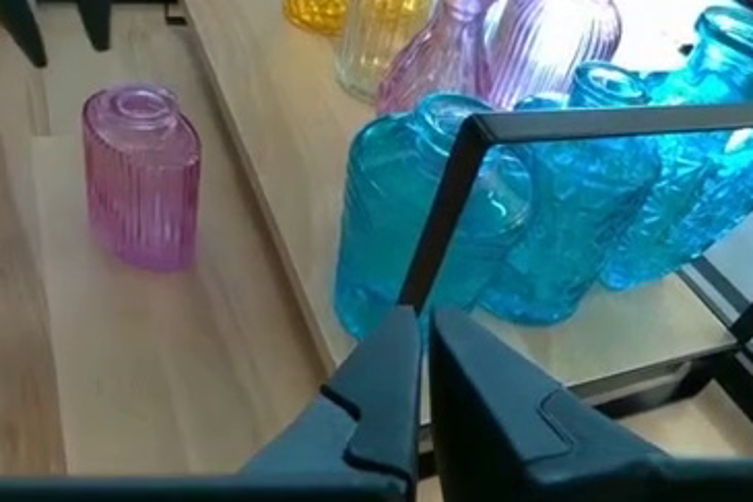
### Copying the photo's arrangement of the teal-blue vase at pixel (725, 166) and the pink vase at pixel (143, 139) onto a shelf, which side would the pink vase at pixel (143, 139) occupy, right or left?
left

### If the pink vase at pixel (143, 139) started tipping sideways toward the blue vase at pixel (403, 143), which side of the pink vase at pixel (143, 139), left or right as the camera sees it, would need a brace?
right

### Which side edge of the image, right or left, would the teal-blue vase at pixel (725, 166) reach if pushed sideways along the longest route out?
left

